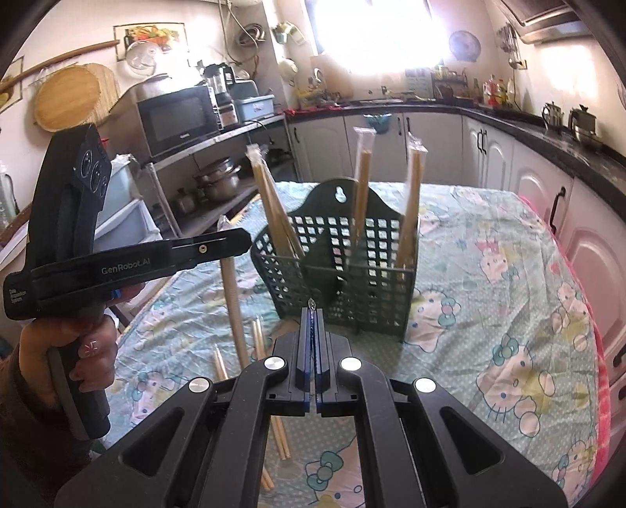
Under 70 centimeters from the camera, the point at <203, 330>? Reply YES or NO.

YES

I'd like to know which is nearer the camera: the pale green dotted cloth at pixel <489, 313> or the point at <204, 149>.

the pale green dotted cloth at pixel <489, 313>

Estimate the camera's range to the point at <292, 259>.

24.3 centimeters

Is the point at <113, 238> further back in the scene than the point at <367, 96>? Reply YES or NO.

NO

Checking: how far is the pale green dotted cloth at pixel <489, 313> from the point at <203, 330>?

40.4 centimeters

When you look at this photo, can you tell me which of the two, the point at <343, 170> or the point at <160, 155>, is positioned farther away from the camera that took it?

the point at <343, 170>

